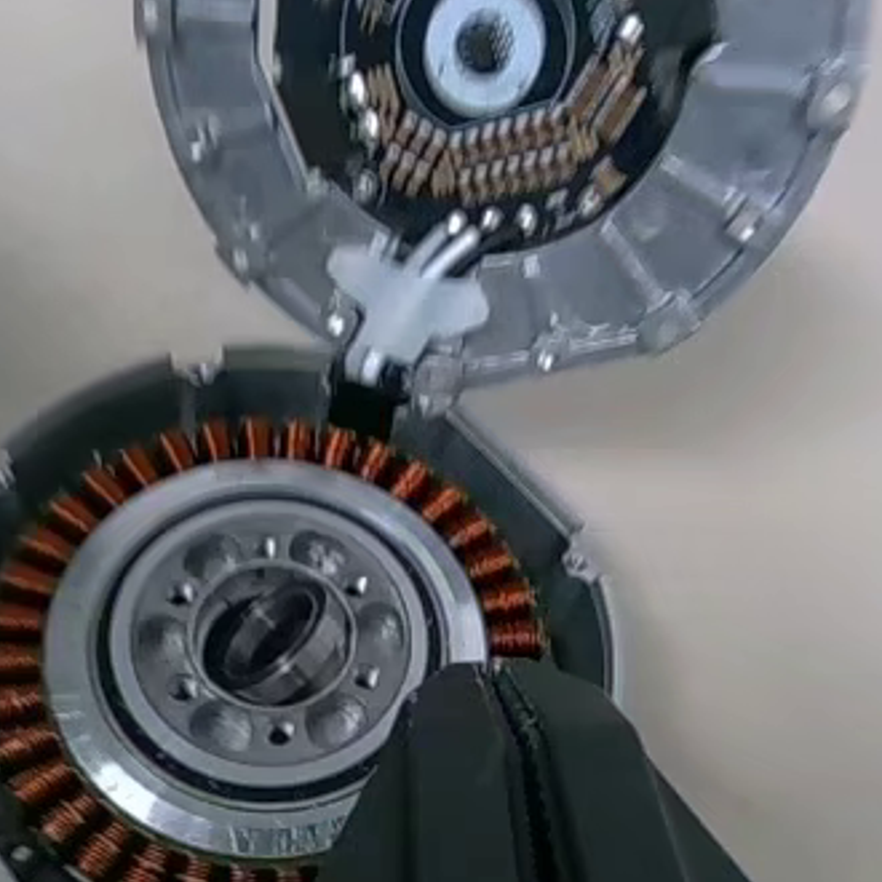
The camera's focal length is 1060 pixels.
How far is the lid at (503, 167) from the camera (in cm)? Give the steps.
Real size ~ 8.4 cm
Opposite edges: (180, 167), (824, 167)
Size in the image = 824 - 180 = 644 px
Depth = focal length * real size / size in the image = 1060 * 8.4 / 644 = 13.8 cm
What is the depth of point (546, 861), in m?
0.068
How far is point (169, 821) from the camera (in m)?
0.127
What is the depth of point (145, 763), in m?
0.130
